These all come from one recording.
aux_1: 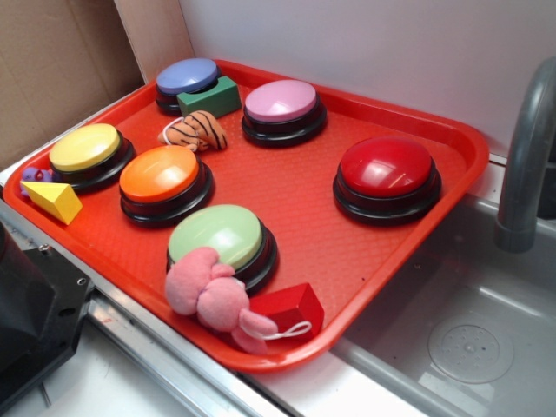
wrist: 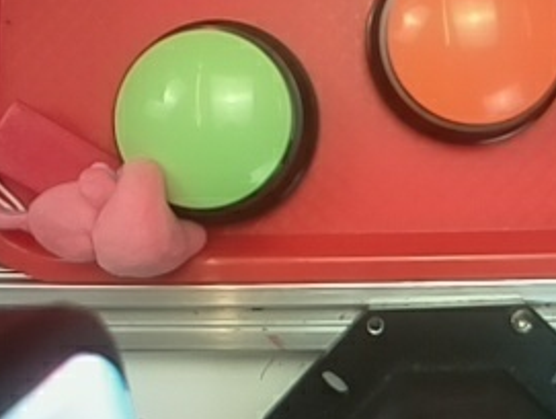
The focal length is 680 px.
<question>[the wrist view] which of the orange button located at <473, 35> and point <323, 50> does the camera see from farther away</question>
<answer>point <323, 50></answer>
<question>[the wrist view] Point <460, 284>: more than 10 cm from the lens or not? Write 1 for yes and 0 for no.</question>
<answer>1</answer>
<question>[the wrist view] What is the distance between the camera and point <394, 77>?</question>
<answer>25.9 cm</answer>
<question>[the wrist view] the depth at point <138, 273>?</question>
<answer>27.6 cm</answer>
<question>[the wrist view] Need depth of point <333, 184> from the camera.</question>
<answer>29.6 cm</answer>
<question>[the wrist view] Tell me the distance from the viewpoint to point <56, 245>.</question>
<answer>29.0 cm</answer>
